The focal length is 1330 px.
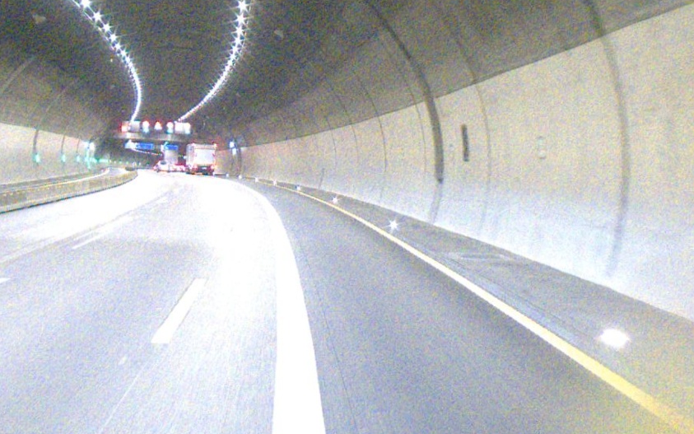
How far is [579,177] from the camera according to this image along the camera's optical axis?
19074mm

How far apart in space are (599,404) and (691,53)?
6105 mm

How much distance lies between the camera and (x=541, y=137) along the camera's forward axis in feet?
70.8

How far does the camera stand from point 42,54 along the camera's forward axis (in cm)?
6251

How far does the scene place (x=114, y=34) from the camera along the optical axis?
224 ft

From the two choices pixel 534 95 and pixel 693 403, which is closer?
pixel 693 403

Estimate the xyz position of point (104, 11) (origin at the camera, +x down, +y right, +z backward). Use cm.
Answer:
(-883, -1092, -5925)

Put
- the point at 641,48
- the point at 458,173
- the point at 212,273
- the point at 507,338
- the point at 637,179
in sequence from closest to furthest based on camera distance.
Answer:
the point at 507,338 → the point at 641,48 → the point at 637,179 → the point at 212,273 → the point at 458,173

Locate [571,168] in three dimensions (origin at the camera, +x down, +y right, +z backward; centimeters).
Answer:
(-68, 332, -1964)

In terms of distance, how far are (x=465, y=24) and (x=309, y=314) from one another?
1279cm

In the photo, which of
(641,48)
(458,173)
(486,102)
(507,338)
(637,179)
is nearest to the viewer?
(507,338)

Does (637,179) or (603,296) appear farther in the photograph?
(637,179)

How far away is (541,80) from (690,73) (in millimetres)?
7136

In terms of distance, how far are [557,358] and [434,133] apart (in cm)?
2427

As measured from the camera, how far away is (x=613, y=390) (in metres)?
9.04

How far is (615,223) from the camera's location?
1697 cm

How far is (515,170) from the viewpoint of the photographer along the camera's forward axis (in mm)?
24013

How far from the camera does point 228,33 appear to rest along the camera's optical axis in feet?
222

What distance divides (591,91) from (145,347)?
9.12 metres

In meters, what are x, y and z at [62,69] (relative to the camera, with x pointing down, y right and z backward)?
(-7.72, -15.62, -72.61)

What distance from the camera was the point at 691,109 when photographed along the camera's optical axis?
13.8m

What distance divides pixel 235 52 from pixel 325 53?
2693 cm

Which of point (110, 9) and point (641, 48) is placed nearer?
point (641, 48)
